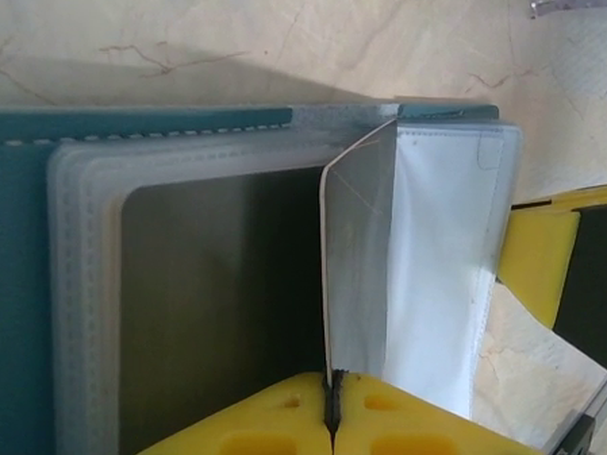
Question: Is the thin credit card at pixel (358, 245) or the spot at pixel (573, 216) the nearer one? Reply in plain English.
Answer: Pretty sure it's the thin credit card at pixel (358, 245).

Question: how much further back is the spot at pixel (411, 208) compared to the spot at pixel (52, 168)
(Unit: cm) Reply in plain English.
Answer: 6.3 centimeters more distance.

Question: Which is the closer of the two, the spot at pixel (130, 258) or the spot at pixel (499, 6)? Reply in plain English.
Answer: The spot at pixel (130, 258) is closest.

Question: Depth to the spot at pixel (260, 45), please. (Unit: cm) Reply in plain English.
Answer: Its depth is about 9.4 centimeters.

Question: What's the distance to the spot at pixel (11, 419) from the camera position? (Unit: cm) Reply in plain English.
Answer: I'd say 7.6 centimeters.

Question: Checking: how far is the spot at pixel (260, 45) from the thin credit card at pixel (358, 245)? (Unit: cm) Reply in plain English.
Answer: Roughly 4.7 centimeters in a straight line.

